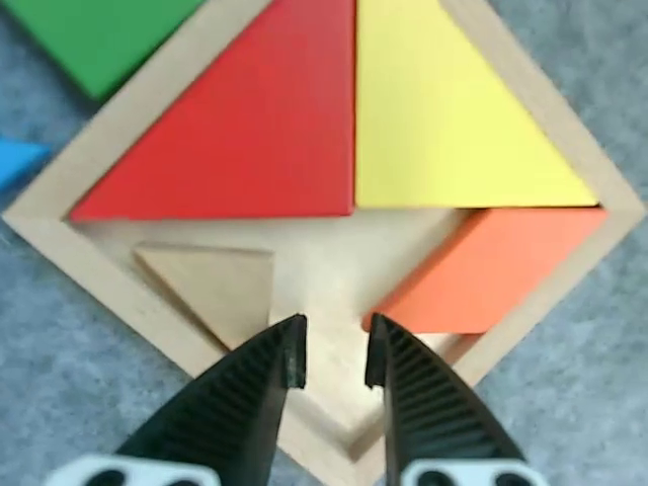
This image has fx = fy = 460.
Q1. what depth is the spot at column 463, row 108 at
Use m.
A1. 0.119 m.

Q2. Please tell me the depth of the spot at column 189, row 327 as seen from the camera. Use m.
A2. 0.124 m.

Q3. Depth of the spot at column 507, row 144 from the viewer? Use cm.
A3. 12.2 cm.

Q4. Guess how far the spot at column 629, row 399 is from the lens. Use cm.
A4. 15.3 cm.

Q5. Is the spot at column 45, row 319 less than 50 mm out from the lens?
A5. No.

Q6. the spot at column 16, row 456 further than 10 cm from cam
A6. Yes.

